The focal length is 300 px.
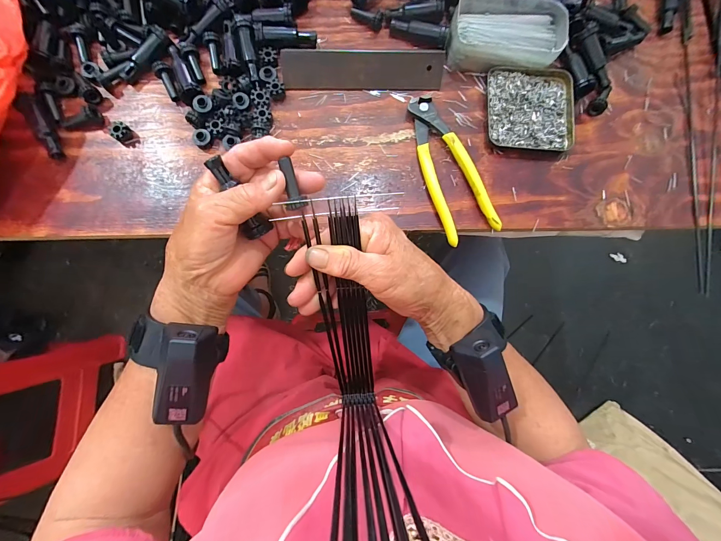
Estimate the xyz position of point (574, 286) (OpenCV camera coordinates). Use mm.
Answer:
(732, 55, 1040)

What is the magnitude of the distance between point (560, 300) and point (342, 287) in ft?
3.398

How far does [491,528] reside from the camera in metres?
0.168

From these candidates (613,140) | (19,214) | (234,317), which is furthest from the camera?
(234,317)

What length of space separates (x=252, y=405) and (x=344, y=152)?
36.5 cm

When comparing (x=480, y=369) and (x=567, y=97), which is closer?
(x=480, y=369)

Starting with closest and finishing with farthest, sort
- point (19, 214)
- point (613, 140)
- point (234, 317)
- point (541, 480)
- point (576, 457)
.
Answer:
point (541, 480)
point (576, 457)
point (19, 214)
point (613, 140)
point (234, 317)

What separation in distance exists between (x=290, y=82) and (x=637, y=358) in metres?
1.293

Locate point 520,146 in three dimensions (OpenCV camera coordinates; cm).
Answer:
(17.7, -13.7, 33.7)

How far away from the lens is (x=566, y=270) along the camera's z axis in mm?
1043

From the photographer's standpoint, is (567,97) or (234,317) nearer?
(567,97)

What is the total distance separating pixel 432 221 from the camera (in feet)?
1.088

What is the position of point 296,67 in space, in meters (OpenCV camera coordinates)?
(-0.068, -0.218, 0.327)

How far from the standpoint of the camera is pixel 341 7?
358mm

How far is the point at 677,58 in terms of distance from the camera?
1.183ft

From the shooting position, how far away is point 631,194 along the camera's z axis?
340mm

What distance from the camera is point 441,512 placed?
0.177 m

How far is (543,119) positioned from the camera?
1.120 ft

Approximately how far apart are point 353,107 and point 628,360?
121.5cm

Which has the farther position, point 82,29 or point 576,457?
point 82,29

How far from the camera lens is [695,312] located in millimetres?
933

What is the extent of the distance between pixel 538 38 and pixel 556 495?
1.405 feet

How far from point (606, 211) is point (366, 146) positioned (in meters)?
0.276
